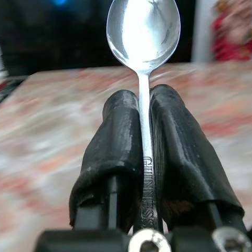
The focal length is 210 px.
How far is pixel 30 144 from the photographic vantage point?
344mm

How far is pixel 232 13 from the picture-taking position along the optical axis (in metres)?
1.230

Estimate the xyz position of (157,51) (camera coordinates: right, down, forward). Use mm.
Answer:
(17, -41, 115)

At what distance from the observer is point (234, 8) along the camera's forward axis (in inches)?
48.42

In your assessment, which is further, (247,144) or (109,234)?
(247,144)

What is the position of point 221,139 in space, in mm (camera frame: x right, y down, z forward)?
(147, 20, 318)

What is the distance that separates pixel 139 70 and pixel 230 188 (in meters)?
0.073

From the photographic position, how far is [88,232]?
0.060 metres

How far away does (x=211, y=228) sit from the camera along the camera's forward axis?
6.3 centimetres

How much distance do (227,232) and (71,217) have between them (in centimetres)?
4.9

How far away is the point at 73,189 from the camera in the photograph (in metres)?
0.074

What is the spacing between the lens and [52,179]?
261mm

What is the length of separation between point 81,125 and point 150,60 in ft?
0.974

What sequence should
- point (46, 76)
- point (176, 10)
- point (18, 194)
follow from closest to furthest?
point (176, 10), point (18, 194), point (46, 76)

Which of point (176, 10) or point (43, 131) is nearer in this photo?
point (176, 10)

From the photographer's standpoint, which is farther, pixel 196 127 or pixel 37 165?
pixel 37 165

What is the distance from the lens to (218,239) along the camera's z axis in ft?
0.197

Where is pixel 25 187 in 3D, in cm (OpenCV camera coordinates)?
(-11.9, 7.2, 25.5)

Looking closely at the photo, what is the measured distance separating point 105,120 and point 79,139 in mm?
278

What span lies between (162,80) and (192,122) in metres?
0.617

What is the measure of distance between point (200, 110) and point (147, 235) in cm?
38.7

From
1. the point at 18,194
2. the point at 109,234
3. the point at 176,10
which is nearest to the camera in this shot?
the point at 109,234

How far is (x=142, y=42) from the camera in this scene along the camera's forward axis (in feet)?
0.380
